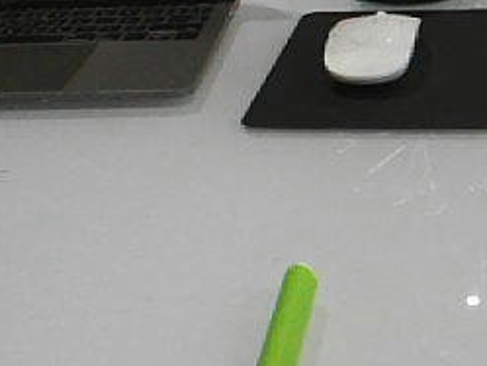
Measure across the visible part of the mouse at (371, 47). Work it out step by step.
Physical size ≈ 5.7 cm
Opposite edges: (325, 47), (413, 47)
Apparent size = 413 − 325 = 88 px
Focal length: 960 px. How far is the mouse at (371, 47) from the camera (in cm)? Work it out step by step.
Distance = focal length × physical size / apparent size = 960 × 5.7 / 88 = 62.2 cm
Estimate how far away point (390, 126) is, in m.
0.568
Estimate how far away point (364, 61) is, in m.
0.609
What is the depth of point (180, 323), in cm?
41.6
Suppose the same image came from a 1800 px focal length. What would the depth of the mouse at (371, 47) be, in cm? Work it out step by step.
Distance = focal length × physical size / apparent size = 1800 × 5.7 / 88 = 116.6 cm
